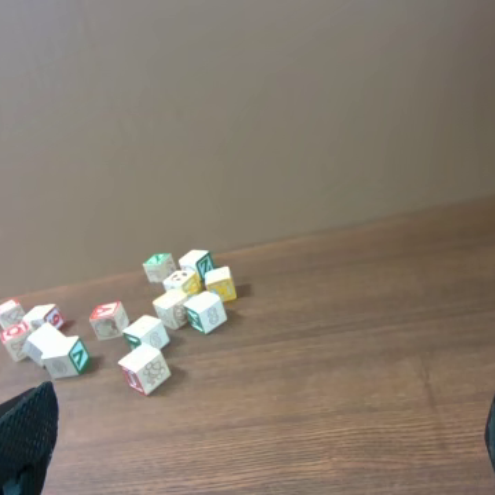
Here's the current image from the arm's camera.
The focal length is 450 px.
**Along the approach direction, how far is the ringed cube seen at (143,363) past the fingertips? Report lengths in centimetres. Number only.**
24.5

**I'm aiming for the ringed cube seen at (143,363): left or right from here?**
left

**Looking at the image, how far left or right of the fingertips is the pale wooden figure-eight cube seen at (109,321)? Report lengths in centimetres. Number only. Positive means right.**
-18.4

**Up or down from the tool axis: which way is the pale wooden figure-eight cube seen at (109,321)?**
down

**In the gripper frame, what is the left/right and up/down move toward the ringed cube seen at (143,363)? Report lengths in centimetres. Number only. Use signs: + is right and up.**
-11.6, -18.9

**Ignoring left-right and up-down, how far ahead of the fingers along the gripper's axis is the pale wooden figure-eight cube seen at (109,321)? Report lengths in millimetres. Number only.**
344

